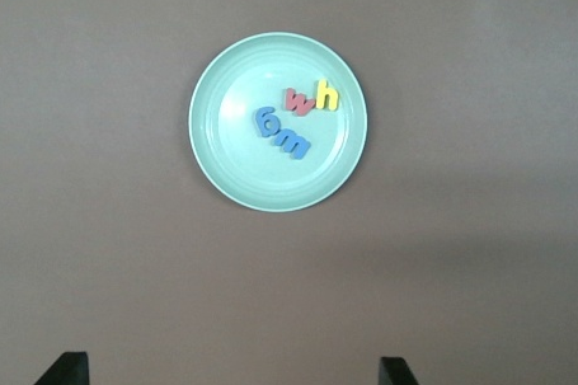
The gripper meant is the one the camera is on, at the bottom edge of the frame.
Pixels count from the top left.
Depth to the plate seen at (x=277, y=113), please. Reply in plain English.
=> Looks like 57.3 centimeters.
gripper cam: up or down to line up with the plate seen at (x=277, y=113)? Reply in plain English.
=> Move the hand up.
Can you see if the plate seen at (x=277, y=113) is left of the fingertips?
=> no
